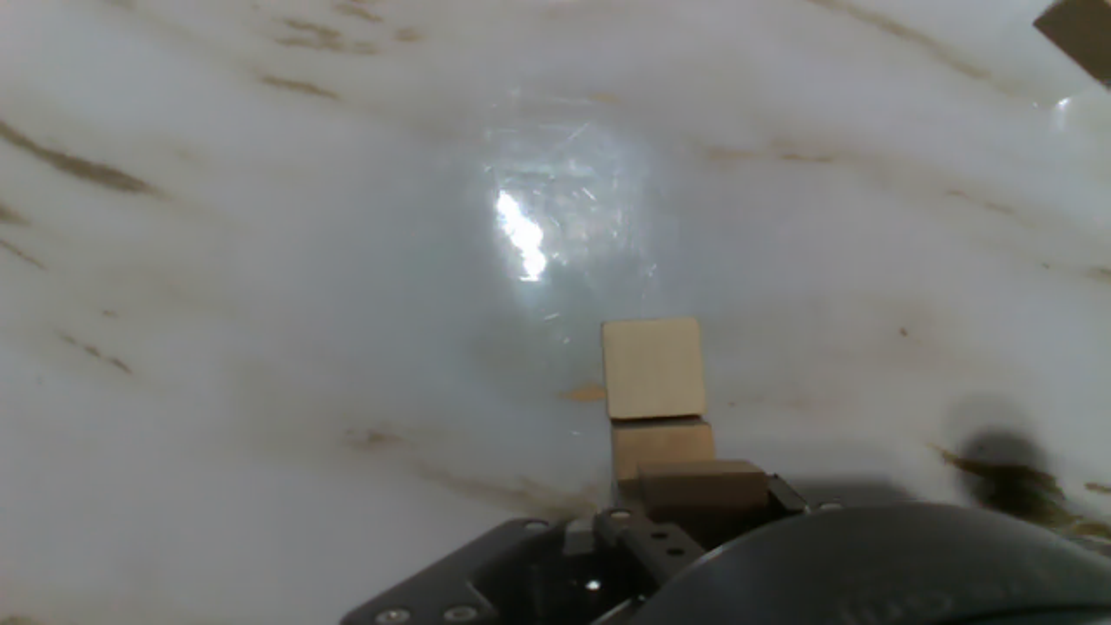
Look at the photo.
Could a parallel gripper set to 0.6 in close around the small tan block located at x=650, y=346? Format: JSON
Answer:
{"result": false}
Compute the depth of the small tan block located at x=650, y=346 in camera coordinates. In inches, please. Roughly is fine. Format: JSON
Answer:
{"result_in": 9}
